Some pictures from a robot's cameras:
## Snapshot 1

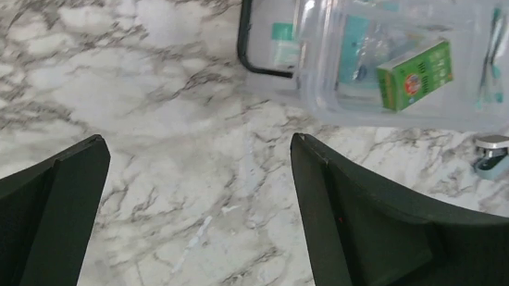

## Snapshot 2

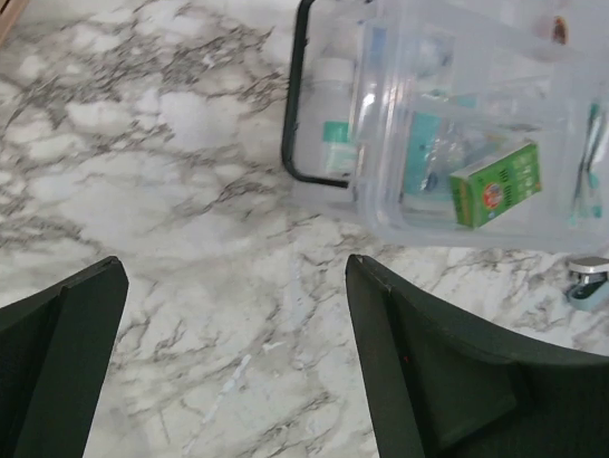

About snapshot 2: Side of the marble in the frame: left.
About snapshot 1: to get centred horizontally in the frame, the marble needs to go right.
